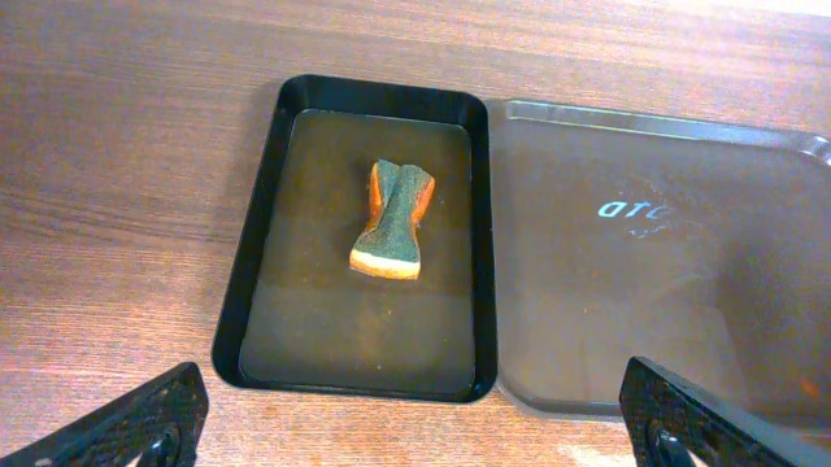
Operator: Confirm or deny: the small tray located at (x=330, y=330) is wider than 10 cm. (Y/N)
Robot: Y.
